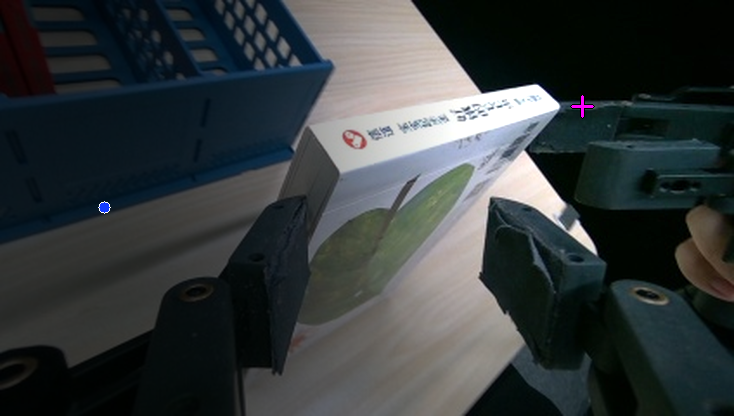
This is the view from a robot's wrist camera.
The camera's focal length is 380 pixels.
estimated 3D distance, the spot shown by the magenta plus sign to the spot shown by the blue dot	265 millimeters.
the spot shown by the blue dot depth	220 millimeters.
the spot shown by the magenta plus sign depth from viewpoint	176 millimeters.
